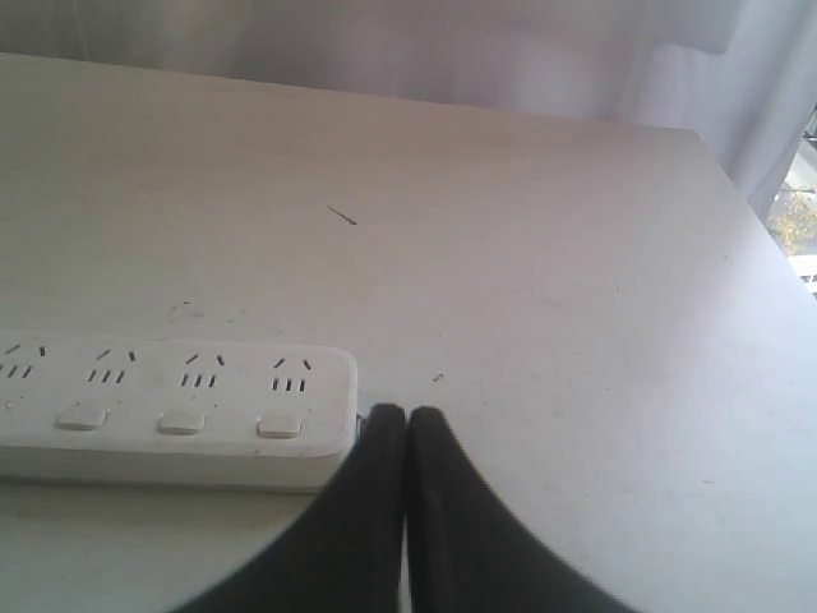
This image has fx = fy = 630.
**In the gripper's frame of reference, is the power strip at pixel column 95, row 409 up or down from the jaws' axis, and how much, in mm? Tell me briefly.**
The gripper should go 73 mm down.

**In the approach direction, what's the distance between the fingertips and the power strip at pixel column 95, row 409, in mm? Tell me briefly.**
Close to 131 mm.

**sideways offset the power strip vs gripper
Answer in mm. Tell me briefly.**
129 mm to the left, more or less.

